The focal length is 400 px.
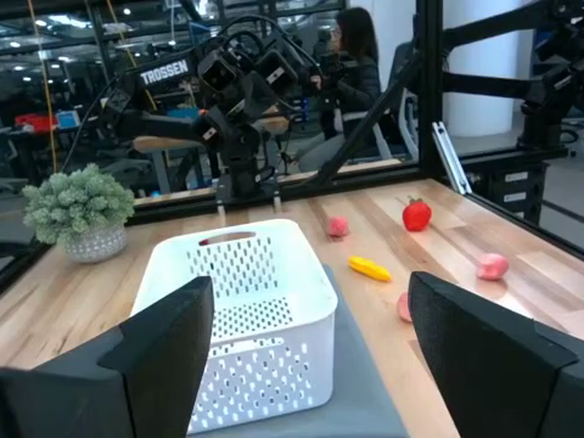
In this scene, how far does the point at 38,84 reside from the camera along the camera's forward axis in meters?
4.311

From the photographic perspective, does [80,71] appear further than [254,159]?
Yes

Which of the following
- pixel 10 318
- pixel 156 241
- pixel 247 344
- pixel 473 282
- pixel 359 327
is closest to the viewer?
pixel 247 344

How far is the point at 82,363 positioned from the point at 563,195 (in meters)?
3.461

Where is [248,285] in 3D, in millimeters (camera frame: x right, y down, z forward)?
(-49, 75, 443)

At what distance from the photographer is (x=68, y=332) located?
1.396ft

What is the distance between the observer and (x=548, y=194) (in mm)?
2953

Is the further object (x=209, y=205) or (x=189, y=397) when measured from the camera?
(x=209, y=205)

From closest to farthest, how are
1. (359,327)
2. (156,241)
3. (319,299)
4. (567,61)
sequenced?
(319,299) < (359,327) < (156,241) < (567,61)

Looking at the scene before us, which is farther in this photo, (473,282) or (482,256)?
(482,256)

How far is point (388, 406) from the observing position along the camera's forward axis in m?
0.288

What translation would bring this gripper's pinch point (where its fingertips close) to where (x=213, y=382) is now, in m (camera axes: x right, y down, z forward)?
(-0.057, 0.089, 0.148)

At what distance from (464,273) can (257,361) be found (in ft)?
0.967

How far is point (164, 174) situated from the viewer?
2010 mm

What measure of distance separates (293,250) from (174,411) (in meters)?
0.340

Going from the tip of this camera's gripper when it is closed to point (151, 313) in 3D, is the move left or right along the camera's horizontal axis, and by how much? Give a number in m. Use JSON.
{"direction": "left", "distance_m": 0.033}

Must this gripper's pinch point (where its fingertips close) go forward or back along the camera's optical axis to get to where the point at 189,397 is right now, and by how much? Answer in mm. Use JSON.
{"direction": "back", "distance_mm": 25}

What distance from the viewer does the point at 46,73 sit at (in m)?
4.235

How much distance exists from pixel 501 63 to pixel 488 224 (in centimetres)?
456.2

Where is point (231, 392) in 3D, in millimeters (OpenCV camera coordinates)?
(-41, 118, 265)

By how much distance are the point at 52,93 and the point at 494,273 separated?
16.607 feet

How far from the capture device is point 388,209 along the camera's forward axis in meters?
0.662

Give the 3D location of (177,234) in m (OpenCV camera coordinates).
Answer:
(-0.198, 0.026, 0.667)

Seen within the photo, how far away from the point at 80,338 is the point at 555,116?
2.877 ft

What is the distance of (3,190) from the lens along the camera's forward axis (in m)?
4.646

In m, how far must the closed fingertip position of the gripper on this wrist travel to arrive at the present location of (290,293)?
0.335

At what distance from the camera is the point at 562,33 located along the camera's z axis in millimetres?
684
